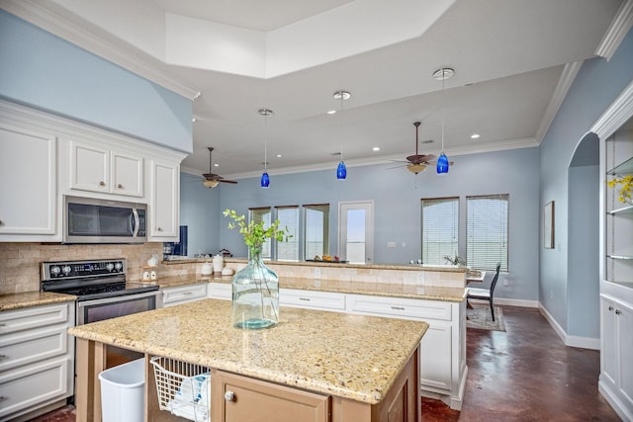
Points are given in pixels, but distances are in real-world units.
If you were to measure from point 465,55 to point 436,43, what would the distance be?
327 mm

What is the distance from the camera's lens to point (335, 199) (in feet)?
26.0

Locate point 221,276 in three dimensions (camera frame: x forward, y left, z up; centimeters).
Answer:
(415, 117, -80)

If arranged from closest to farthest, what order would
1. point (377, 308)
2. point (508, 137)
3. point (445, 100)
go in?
point (377, 308), point (445, 100), point (508, 137)

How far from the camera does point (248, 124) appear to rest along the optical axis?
207 inches

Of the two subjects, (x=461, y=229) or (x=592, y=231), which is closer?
(x=592, y=231)

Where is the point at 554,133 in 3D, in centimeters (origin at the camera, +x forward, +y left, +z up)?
(486, -341, 111)

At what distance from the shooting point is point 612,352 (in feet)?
8.64

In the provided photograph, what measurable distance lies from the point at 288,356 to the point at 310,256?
7.13 metres

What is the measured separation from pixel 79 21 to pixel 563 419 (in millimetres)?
4467

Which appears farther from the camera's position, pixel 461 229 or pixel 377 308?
pixel 461 229

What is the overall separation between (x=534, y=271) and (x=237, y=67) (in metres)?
6.04

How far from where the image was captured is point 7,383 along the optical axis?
2227 millimetres

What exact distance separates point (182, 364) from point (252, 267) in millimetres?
534

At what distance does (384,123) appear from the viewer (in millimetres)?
5215

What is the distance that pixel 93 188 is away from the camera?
2.83m

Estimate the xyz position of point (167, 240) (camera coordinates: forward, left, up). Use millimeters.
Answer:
(3580, 1574, -314)

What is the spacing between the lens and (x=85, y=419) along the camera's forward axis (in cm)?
148

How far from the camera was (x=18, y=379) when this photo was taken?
7.45ft

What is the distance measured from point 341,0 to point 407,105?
2.13m

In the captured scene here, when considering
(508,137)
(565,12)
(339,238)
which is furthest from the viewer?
(339,238)

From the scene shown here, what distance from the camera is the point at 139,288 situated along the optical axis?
10.1 feet
